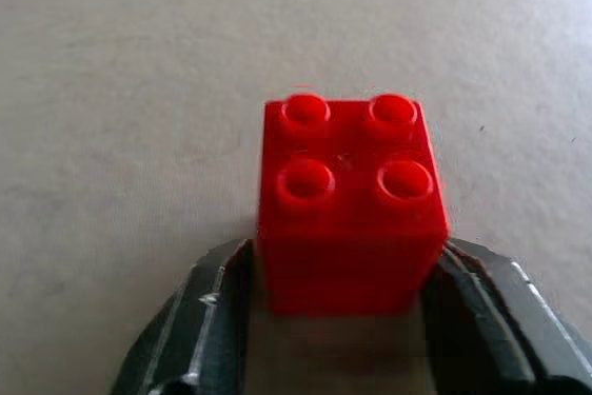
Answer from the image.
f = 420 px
the small red studded plastic brick near 349,205 max extent (centimetres) ... 4.7
the small red studded plastic brick near 349,205 distance from viewpoint (centimetres) ... 7.4
width of the small red studded plastic brick near 349,205 in scene (centimetres) ... 3.2
